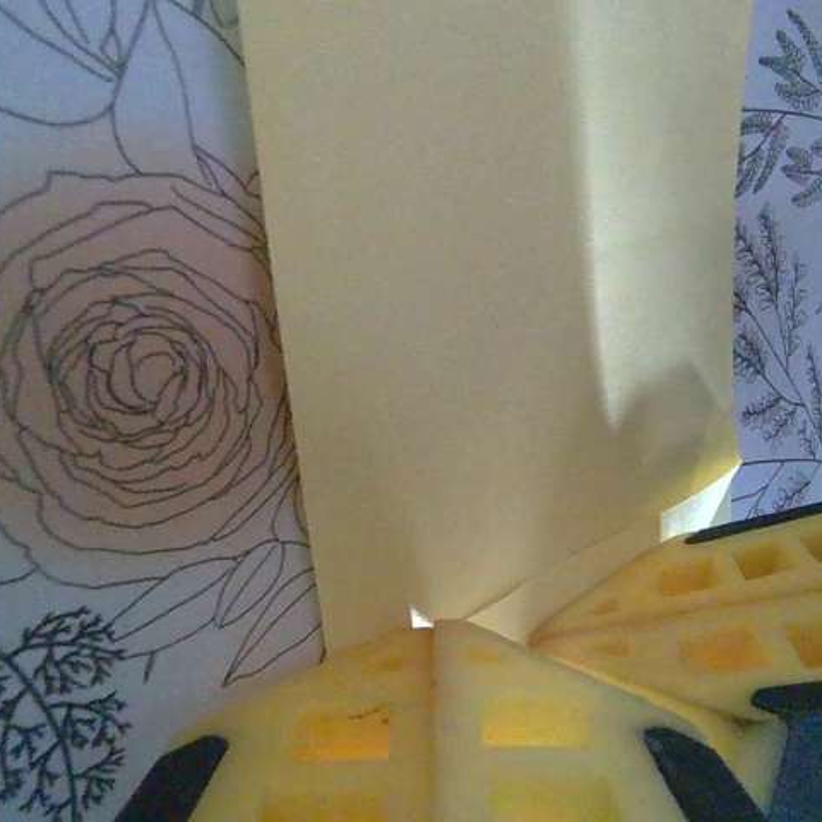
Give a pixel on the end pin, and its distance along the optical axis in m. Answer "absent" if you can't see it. absent
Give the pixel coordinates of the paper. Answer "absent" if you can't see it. x=502, y=291
